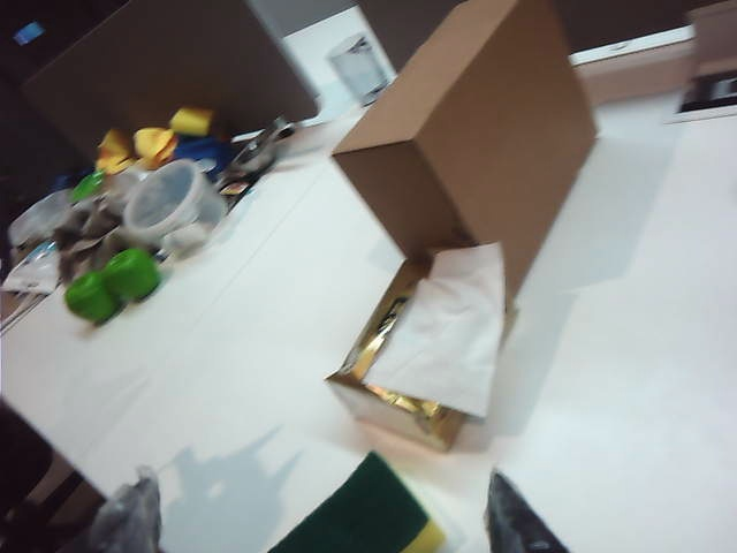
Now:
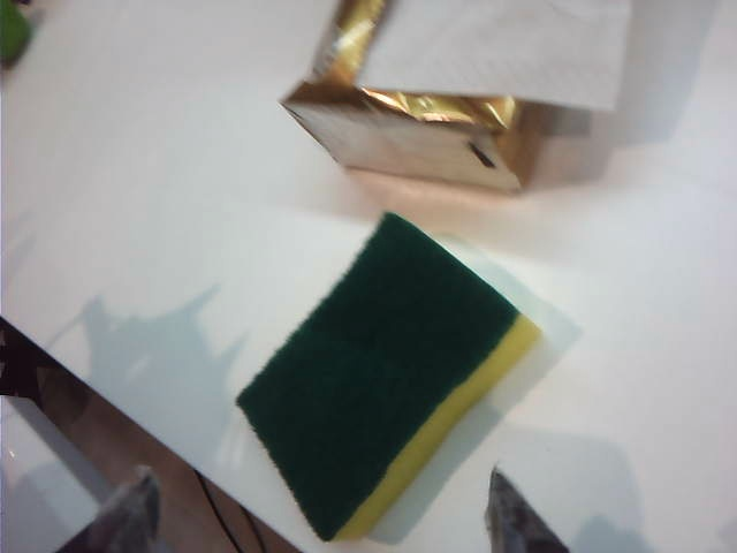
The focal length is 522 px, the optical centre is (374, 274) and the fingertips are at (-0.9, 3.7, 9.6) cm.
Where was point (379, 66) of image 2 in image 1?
[376, 373]
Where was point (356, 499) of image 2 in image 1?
out of view
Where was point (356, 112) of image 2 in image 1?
[361, 393]
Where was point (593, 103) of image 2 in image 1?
[474, 412]
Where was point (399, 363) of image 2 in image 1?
[364, 541]
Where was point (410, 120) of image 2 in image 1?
[386, 404]
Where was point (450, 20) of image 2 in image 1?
[412, 358]
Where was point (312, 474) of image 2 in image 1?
out of view
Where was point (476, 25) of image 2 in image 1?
[423, 362]
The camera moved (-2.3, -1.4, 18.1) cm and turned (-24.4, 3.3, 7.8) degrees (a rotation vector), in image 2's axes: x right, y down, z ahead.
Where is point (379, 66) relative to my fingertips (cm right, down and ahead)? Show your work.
Same point in image 1: (376, 373)
Lens distortion: small
Corrected for the turn = (376, 373) rotated by (24.4, -3.3, -7.8) degrees = (344, 149)
Parallax in y = 149 - 66 = 83 px
Pixels from centre = 149 - 274 = -125 px
Depth = (focal length * move down - pixels from centre * move ahead) / parallax = (522 * (-1.4) - (-125) * 18.1) / 83 = (-730.8 - (-2262.5)) / 83 = 1531.7 / 83 = 18.5 cm
Right of the camera = (x - centre x) * depth / focal length = (379 - 374) * 18.5 / 522 = 0.2 cm
Down from the camera = (y - centre y) * depth / focal length = (66 - 274) * 18.5 / 522 = -7.4 cm
Offset = (right, down, depth) - fingertips = (0.2, -7.4, 18.5) - (-0.9, 3.7, 9.6) = (1.1, -11.1, 8.9) cm
Between the fingers? no
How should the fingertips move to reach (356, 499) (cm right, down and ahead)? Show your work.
Same point in image 1: out of view, so can't triangulate
Estimated depth ≈ 17.6 cm
Right of the camera = (x - centre x) * depth / focal length = (356 - 374) * 17.6 / 522 = -0.6 cm
Down from the camera = (y - centre y) * depth / focal length = (499 - 274) * 17.6 / 522 = 7.6 cm
Offset = (right, down, depth) - fingertips = (-0.6, 7.6, 17.6) - (-0.9, 3.7, 9.6) = (0.3, 3.9, 8.0) cm
Between the fingers? no
